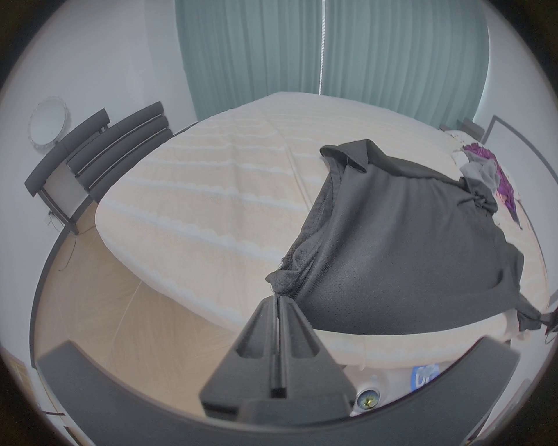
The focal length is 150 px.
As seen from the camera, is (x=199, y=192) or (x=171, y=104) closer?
(x=199, y=192)

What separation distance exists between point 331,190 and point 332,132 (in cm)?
28.3

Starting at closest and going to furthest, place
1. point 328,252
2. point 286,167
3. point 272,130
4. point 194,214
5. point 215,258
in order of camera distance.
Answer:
point 328,252 → point 215,258 → point 194,214 → point 286,167 → point 272,130

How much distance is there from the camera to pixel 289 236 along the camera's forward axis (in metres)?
0.175

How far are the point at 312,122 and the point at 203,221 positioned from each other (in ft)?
1.461

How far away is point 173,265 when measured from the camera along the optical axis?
0.158 meters

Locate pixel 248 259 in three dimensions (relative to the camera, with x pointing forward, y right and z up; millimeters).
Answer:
(159, -32, -40)

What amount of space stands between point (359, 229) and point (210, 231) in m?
0.179

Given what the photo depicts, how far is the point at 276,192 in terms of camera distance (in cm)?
22.0

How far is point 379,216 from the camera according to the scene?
16.9cm

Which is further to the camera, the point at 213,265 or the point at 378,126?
the point at 378,126

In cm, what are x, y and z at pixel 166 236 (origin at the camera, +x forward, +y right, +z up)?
(17.7, -15.4, -1.8)

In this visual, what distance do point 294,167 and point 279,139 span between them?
126mm

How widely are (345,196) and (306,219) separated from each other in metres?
0.060

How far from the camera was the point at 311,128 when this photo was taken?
0.383 m

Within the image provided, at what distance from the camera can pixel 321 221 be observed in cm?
16.8

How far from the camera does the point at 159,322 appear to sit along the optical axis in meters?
0.438

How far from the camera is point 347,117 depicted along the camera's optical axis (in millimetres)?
499

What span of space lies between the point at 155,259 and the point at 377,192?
31.9 cm

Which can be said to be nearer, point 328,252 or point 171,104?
point 328,252

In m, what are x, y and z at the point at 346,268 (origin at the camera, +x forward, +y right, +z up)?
(0.130, 0.063, -0.042)

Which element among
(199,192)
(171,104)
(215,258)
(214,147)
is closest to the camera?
(215,258)

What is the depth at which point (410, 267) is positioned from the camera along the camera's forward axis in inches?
5.07
